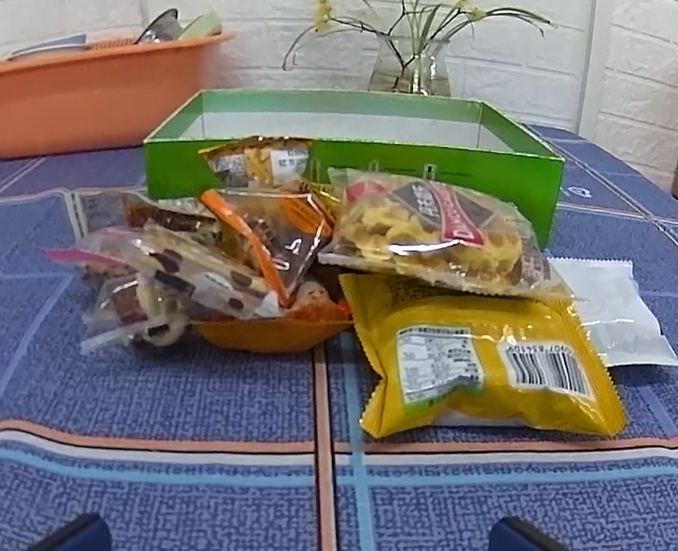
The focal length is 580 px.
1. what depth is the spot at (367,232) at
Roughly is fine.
Somewhere near 9 in.
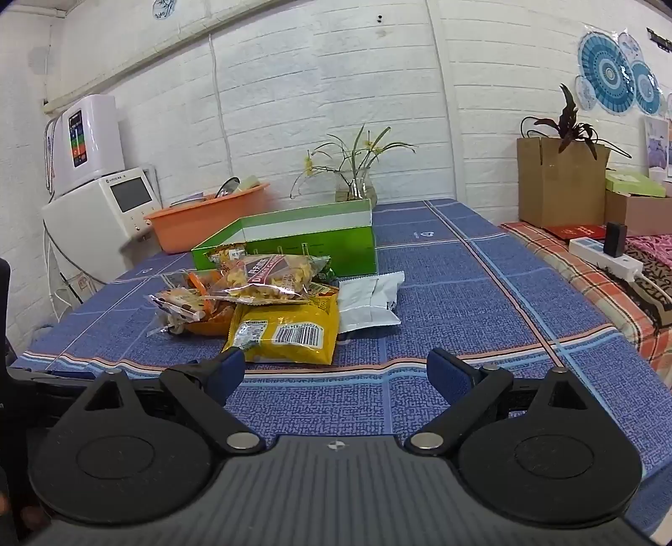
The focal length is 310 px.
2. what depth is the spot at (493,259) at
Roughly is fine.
Somewhere near 16 in.
